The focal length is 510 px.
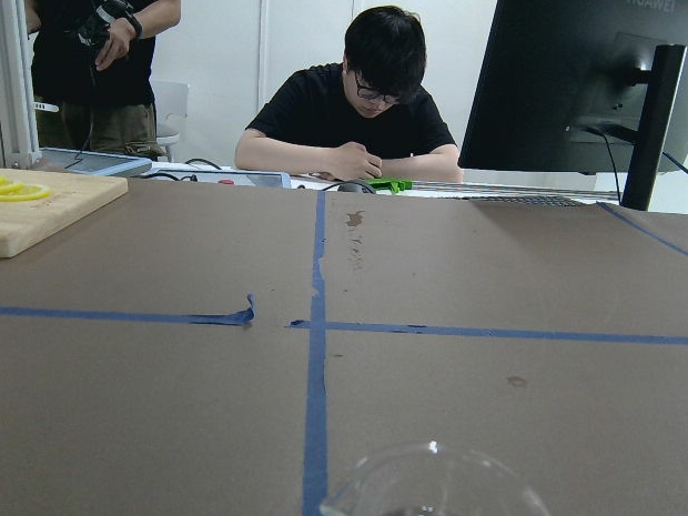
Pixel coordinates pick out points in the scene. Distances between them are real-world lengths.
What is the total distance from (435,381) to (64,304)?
0.240 m

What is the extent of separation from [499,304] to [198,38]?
238.7 centimetres

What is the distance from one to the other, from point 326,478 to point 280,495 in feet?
0.067

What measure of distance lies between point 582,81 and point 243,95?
6.485 feet

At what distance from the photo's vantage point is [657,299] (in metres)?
0.426

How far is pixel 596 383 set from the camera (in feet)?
0.963

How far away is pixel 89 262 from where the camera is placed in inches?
15.89

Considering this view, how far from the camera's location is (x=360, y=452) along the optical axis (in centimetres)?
22.6

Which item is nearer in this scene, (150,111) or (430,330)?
(430,330)

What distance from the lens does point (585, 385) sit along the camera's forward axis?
0.291 metres

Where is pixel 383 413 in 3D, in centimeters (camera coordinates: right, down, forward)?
(1.9, 7.7, 25.3)

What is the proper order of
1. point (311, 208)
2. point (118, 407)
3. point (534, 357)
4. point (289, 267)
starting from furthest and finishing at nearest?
1. point (311, 208)
2. point (289, 267)
3. point (534, 357)
4. point (118, 407)

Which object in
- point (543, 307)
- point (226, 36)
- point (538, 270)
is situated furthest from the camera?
point (226, 36)

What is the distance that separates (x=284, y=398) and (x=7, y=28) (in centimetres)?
60.1

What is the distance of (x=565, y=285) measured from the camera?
437mm

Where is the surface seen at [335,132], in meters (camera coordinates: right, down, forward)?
(-0.022, -0.338, 1.380)

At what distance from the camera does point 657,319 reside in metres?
0.387

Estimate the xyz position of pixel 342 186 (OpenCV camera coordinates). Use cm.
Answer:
(-0.4, -15.6, 112.1)

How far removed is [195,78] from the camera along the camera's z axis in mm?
2434

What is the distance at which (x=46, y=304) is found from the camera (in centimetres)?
33.3

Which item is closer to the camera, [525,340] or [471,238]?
[525,340]

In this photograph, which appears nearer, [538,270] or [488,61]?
[538,270]

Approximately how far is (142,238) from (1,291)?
0.452 ft
